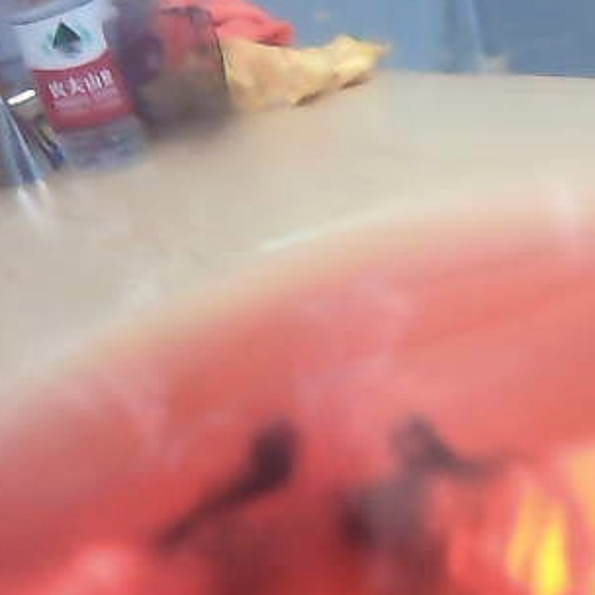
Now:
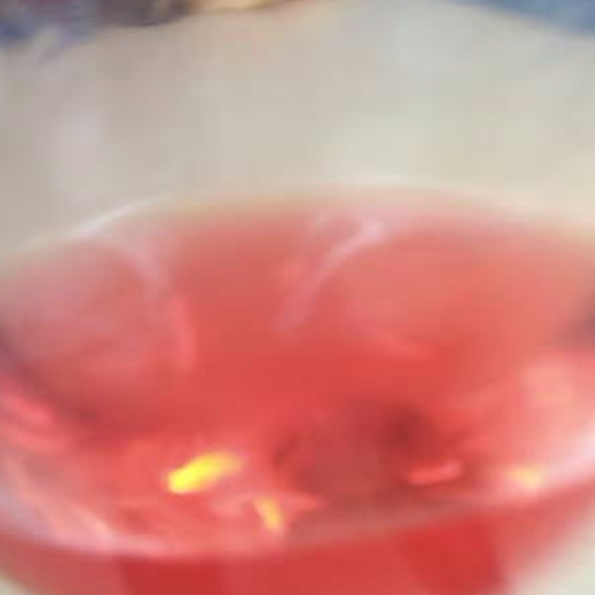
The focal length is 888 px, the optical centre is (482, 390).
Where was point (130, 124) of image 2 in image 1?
[180, 240]
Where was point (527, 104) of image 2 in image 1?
[564, 170]
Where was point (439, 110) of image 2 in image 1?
[476, 188]
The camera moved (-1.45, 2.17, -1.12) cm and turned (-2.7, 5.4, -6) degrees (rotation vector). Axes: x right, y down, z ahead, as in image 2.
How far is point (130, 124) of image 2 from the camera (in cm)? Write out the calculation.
Same point in image 1: (180, 240)
Lens distortion: small
With the camera's turn undone = (180, 240) rotated by (2.7, -5.4, 6) degrees = (100, 153)
Parallax in x = 100 - 130 = -30 px
Pixels from centre = 100 - 482 = -382 px
Depth = (focal length × move right - pixels from centre × move ahead) / parallax = (888 × (-1.45) - (-382) × (-1.12)) / (-30) = (-1287.6 - 427.84) / (-30) = -1715.44 / (-30) = 57.2 cm
